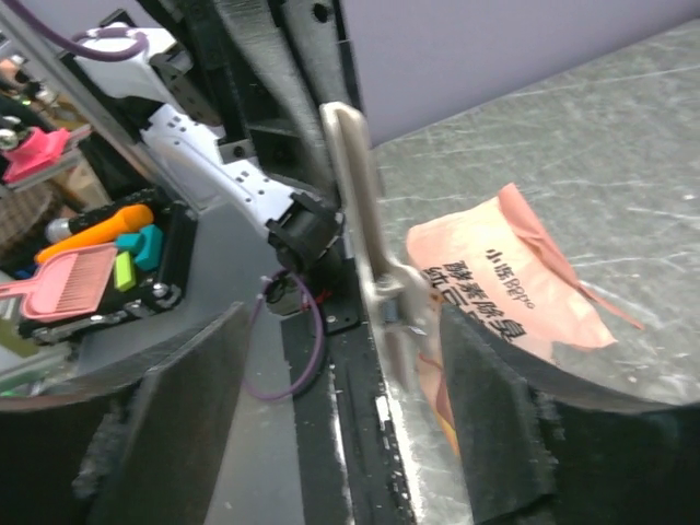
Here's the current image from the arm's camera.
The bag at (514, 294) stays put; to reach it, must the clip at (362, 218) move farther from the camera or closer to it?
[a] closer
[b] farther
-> b
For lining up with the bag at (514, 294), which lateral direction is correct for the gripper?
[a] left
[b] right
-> b
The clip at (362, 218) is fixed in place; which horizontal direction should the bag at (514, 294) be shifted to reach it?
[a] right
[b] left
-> b
